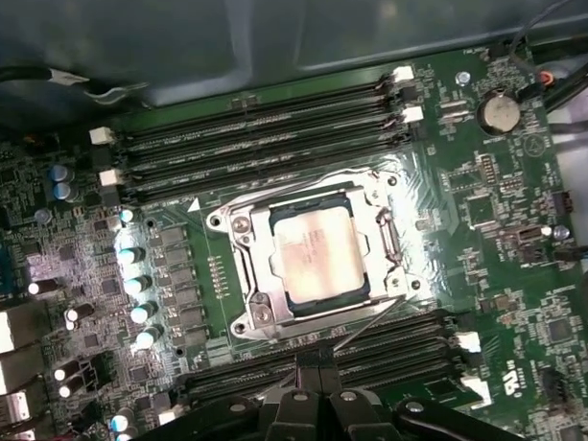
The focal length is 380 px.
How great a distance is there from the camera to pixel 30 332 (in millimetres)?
171

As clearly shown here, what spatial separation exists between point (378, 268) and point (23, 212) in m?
0.179

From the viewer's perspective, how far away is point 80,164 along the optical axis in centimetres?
18.9

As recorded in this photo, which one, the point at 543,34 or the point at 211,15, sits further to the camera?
the point at 543,34

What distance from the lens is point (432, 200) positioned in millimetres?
203

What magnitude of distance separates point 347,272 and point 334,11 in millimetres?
116

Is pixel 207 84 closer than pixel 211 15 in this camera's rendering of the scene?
No

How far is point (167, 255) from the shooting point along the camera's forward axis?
185 mm

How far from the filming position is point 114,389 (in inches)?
7.38

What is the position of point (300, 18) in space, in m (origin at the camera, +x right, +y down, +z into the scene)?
(0.003, -0.078, 0.146)

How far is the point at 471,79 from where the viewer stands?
8.16 inches

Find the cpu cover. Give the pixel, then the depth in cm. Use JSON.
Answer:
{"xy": [387, 238], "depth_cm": 19.5}

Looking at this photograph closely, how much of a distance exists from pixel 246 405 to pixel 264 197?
107 mm

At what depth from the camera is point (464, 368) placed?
189mm

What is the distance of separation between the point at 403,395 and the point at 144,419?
0.425 ft

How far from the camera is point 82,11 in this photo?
116 millimetres

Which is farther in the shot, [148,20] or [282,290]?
[282,290]

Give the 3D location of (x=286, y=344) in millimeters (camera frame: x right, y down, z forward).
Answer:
(-4, 63, 194)
